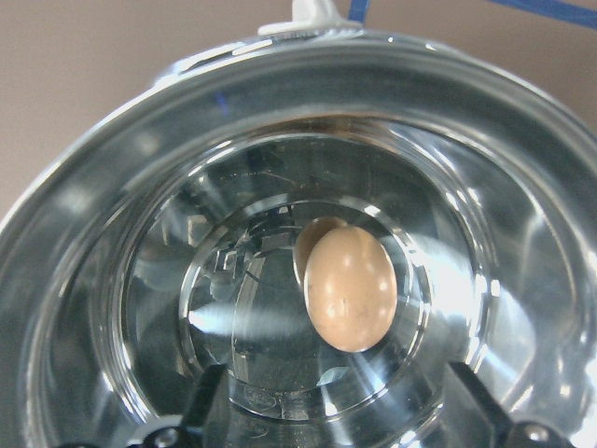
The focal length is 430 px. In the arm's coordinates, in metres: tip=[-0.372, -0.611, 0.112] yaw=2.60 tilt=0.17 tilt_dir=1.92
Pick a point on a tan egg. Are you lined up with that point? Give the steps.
Tan egg: pixel (351, 288)
Going straight down, the gripper lands at: (316, 332)
Gap right in the image ≈ 0.015 m
Gap up in the image ≈ 0.021 m
Image right, in the arm's axes = (cos(yaw), sin(yaw)) = (cos(2.60), sin(2.60)) = (-0.857, 0.516)
Image up, in the arm's axes = (-sin(yaw), cos(yaw)) = (-0.516, -0.857)
Move = gap right × image right + gap up × image up = 0.015 × (-0.857, 0.516) + 0.021 × (-0.516, -0.857) = (-0.024, -0.010) m
Goal = tip + move = (-0.372, -0.611) + (-0.024, -0.010) = (-0.396, -0.621) m
Distance to move = √((-0.024)² + (-0.010)²) = 0.026 m
Lined up (within 0.02 m)? 0.026 ≥ 0.02, so no
